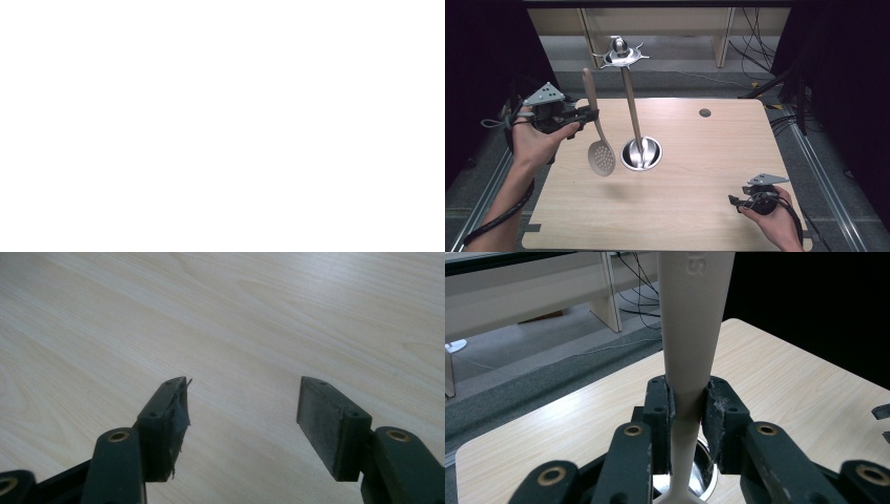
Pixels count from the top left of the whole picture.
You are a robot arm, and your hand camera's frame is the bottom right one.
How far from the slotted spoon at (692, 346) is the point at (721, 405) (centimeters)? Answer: 2.3 centimetres
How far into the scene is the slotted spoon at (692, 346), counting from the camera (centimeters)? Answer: 7.8 centimetres
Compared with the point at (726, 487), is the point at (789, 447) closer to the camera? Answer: yes
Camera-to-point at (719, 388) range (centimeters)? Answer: 9.5 centimetres
